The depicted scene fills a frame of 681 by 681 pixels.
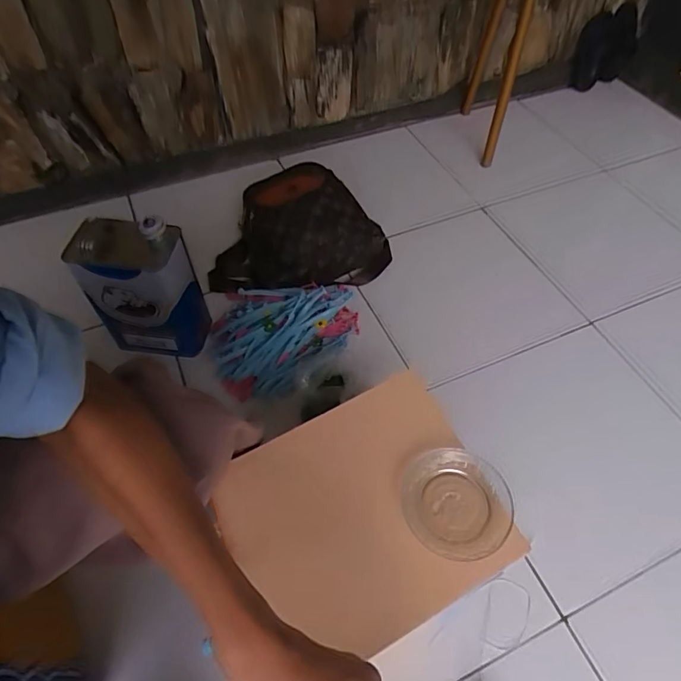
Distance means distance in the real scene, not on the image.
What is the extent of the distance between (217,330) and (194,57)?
0.60 metres

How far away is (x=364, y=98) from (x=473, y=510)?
3.612 feet

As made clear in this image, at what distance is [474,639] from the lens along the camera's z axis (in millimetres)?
649

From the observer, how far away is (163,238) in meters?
0.73

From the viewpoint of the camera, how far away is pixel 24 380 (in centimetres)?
25.0

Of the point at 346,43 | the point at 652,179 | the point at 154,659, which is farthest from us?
the point at 652,179

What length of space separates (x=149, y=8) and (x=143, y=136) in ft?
0.79

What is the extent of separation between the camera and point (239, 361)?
0.82m

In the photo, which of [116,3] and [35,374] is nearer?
[35,374]

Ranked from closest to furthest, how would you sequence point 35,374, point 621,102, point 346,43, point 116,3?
point 35,374 → point 116,3 → point 346,43 → point 621,102

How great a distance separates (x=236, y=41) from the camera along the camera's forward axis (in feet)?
3.28

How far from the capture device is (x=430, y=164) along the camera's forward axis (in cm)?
127.1

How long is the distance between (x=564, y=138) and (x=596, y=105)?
12.9cm

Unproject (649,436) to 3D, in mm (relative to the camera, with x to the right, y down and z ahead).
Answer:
(546, 170, 835)

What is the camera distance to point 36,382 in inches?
9.94

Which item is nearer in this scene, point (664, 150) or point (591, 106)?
point (664, 150)

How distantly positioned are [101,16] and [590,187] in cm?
111.5

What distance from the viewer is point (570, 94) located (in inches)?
55.11

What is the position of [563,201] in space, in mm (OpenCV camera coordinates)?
(539, -336, 1143)

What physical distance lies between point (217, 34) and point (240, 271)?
0.51 m

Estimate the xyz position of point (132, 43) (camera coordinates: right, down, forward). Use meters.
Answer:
(-0.416, -0.594, 0.942)

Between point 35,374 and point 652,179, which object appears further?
point 652,179

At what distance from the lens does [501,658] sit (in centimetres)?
63.4
